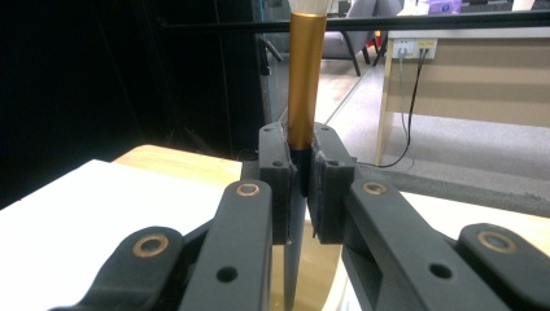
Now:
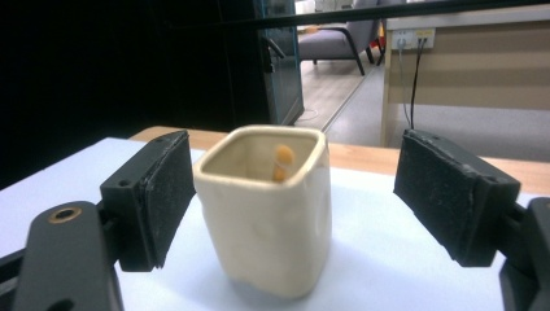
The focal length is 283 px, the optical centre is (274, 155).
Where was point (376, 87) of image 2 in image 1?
[372, 89]
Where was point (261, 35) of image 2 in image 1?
[258, 37]
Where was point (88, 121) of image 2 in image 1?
[75, 122]
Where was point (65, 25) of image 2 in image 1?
[50, 20]
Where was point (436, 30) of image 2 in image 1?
[438, 41]
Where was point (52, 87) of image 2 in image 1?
[35, 86]
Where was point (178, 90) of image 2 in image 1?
[170, 89]
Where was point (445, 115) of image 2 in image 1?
[440, 123]
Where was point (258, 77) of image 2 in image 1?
[255, 79]
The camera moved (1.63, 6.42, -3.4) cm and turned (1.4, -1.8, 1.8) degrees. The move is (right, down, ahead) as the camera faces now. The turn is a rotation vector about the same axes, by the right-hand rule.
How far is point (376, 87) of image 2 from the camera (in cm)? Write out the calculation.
Match in image 1: (372, 89)
Lens distortion: small
Corrected for the turn = (372, 89) rotated by (-1.4, 1.8, -1.8) degrees = (379, 92)
Disparity in y = 92 - 87 = 5 px, too small to triangulate
Depth: about 275.0 cm
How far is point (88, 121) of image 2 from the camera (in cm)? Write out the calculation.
Match in image 1: (75, 122)
Lens distortion: small
Corrected for the turn = (75, 122) rotated by (-1.4, 1.8, -1.8) degrees = (88, 136)
Disparity in y = 136 - 121 = 15 px
Pixels from centre = 136 - 155 = -19 px
Depth = (focal length * move down - pixels from centre * move ahead) / disparity = (283 * 6.42 - (-19) * (-3.4)) / 15 = (1816.86 - 64.6) / 15 = 1752.26 / 15 = 116.8 cm
